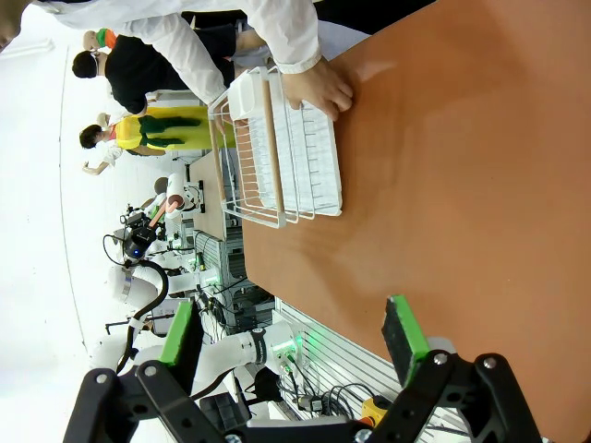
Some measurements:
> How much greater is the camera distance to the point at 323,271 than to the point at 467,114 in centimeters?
37.3 centimetres
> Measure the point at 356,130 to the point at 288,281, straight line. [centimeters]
49.2 centimetres
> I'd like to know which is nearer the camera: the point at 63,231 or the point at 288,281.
the point at 288,281
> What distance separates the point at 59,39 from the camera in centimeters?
302.7 centimetres
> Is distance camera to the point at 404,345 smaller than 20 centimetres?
yep
